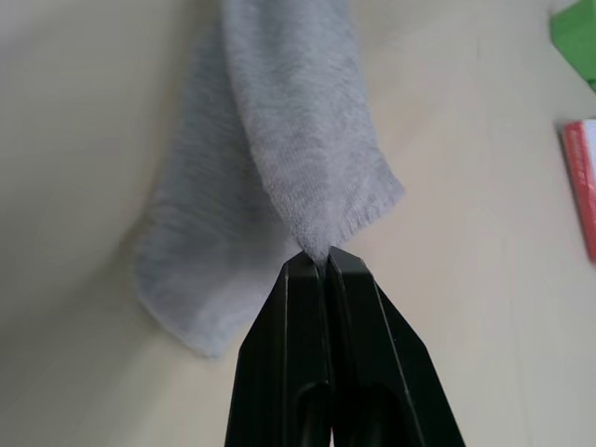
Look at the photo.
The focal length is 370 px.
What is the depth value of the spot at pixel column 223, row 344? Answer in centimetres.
Around 12.7 cm.
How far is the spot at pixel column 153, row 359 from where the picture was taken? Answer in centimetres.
The camera is 12.3 cm from the spot at pixel column 153, row 359.
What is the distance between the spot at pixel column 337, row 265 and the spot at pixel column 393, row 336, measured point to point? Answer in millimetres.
About 20 mm, straight-line.
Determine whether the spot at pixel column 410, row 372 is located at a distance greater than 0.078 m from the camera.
no
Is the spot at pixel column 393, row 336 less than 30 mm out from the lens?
no
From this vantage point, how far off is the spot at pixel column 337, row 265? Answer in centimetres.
The camera is 8.0 cm from the spot at pixel column 337, row 265.
